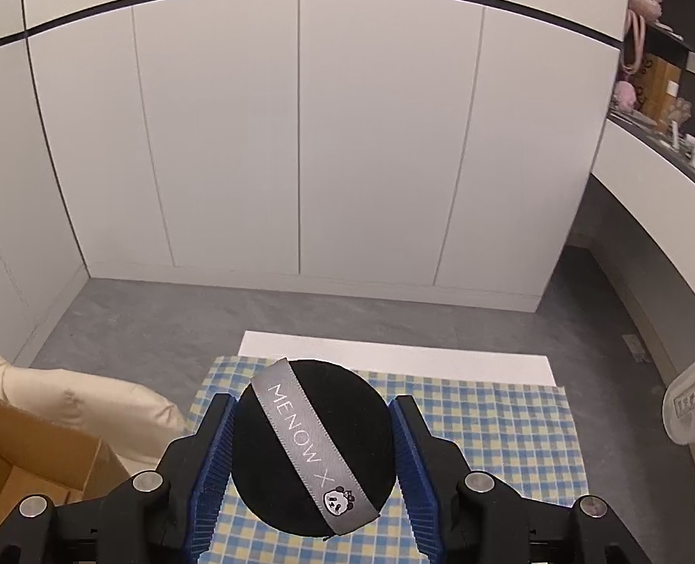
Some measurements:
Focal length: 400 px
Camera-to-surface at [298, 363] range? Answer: About 12.0 cm.
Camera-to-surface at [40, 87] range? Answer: About 92.6 cm.
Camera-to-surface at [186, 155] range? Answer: About 112.2 cm.
